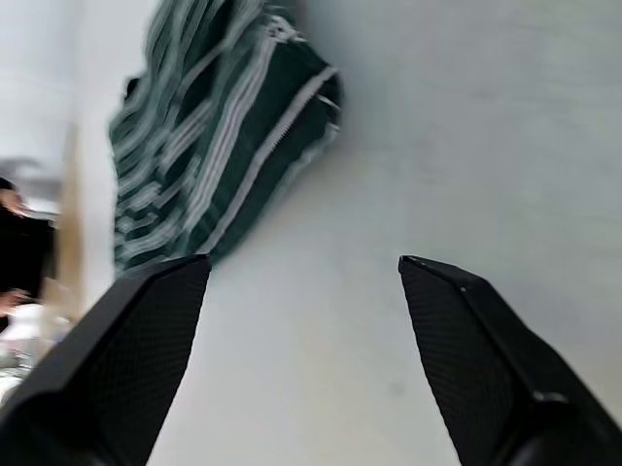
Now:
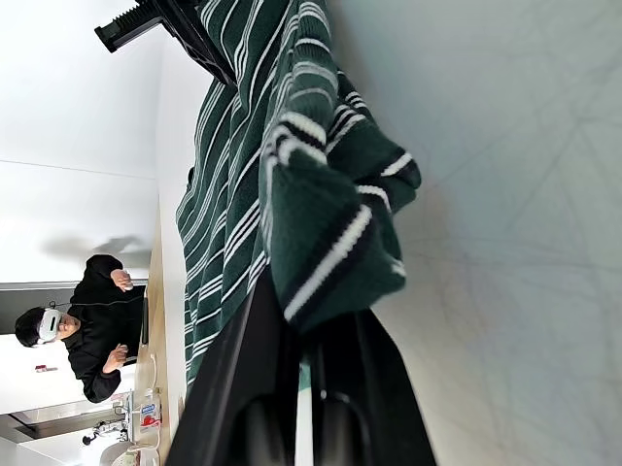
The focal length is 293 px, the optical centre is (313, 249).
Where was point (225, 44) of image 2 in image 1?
out of view
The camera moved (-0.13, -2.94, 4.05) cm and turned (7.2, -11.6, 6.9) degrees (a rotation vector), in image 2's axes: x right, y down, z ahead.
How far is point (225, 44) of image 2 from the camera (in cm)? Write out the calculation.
In image 1: out of view, so can't triangulate
Estimated depth ≈ 18.1 cm
